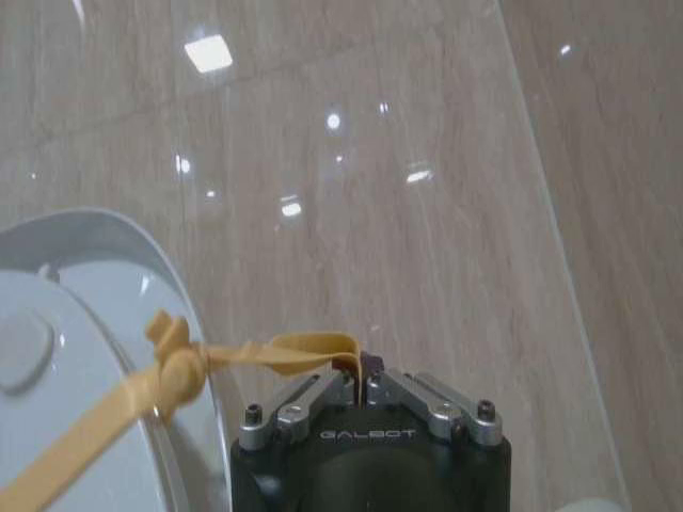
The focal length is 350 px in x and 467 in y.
the point at (298,68) distance from viewpoint:
70.1 cm.
sensor-to-point at (308,43) distance:
70.8 cm.
the point at (513,181) depth value:
62.4 cm.
3D dist the point at (298,68) to the point at (84,193):
48.8 cm.
distance camera to the point at (435,278):
61.5 cm.
the point at (471,34) ↔ the point at (435,278) distance:
37.4 cm.
point-to-point distance the point at (508,56)–the point at (308,43):
39.4 cm.
